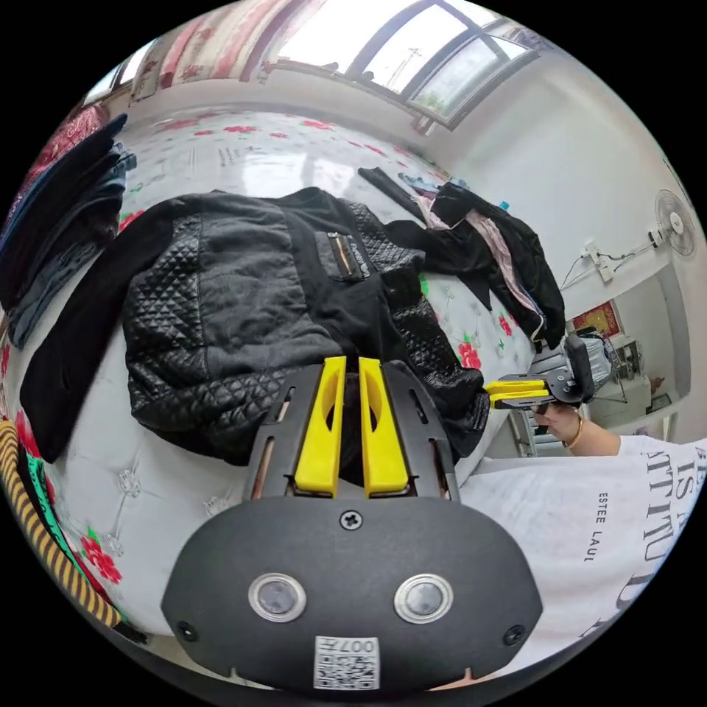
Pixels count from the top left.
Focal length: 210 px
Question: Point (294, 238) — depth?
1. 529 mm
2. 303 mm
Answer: 2.

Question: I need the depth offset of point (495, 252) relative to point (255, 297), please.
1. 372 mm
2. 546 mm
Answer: 1.

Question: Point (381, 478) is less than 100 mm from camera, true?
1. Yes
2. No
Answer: 1.

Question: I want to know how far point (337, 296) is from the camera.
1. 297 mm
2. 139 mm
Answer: 1.

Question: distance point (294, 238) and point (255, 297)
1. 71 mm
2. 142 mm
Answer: 2.

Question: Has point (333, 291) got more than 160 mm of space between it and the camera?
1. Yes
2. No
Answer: 1.

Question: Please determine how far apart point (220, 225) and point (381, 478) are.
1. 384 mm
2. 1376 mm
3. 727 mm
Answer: 1.

